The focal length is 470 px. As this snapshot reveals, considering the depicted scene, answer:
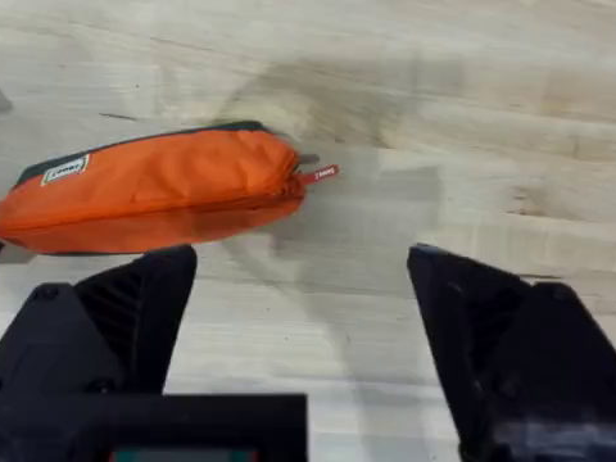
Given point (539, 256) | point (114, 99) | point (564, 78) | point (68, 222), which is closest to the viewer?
point (68, 222)

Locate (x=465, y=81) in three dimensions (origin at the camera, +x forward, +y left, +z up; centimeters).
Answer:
(40.9, -13.6, 13.0)

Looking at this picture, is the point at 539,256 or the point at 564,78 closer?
the point at 564,78

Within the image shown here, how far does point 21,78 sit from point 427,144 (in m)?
0.345

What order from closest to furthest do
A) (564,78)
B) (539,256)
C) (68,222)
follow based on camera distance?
(68,222) < (564,78) < (539,256)

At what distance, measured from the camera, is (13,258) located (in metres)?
0.404

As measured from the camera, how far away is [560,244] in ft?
1.473

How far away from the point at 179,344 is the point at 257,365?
7.6cm

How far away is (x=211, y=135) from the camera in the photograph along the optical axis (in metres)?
0.353

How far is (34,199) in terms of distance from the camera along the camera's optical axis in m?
0.324

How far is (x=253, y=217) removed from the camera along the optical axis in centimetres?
34.4

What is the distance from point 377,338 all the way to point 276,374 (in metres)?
0.103

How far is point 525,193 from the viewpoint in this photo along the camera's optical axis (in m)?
0.435

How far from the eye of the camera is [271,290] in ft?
1.418

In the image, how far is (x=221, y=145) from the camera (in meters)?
0.344

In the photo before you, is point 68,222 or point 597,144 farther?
point 597,144

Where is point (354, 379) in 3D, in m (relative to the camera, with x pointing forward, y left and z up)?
(0.459, -0.045, -0.144)

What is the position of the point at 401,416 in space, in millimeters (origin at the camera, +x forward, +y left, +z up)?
(473, -92, -185)

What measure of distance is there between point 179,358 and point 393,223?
0.771 feet

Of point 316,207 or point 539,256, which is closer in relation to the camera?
point 316,207

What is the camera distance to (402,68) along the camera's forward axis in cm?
40.1

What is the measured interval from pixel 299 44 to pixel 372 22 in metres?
0.064

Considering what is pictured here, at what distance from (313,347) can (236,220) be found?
168 millimetres
